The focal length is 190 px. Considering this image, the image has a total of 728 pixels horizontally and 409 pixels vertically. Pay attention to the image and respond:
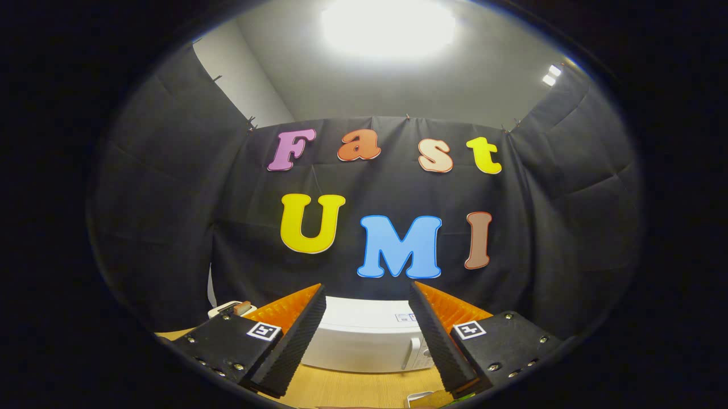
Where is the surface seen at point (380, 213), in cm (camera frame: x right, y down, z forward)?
(4.9, 0.7, 78.2)

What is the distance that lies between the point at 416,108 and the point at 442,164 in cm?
174.3

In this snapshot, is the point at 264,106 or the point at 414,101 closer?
the point at 264,106

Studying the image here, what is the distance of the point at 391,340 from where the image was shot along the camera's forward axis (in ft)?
1.154

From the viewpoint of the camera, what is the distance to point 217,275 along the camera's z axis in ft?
2.314

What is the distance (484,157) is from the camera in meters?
0.836

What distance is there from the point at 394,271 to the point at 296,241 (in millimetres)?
439

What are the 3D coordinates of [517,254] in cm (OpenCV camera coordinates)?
(70.7, 23.1, 66.0)

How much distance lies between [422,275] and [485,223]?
39.8cm

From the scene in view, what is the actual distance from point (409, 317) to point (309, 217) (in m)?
0.607

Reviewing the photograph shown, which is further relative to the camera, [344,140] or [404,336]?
[344,140]

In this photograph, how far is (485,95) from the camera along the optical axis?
1491mm

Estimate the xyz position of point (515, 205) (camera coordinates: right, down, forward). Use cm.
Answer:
(72.6, -3.4, 72.1)

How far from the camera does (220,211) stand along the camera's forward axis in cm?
79.4

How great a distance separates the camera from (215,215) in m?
0.765

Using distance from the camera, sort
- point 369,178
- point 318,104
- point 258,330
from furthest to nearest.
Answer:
point 318,104
point 369,178
point 258,330

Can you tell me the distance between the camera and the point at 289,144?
95.5 centimetres

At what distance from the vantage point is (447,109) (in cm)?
191.1

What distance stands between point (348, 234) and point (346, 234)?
0.039 feet

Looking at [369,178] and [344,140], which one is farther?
[344,140]

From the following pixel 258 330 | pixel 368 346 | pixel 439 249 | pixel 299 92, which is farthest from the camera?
pixel 299 92

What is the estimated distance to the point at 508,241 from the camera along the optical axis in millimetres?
695

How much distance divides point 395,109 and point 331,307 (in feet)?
8.198
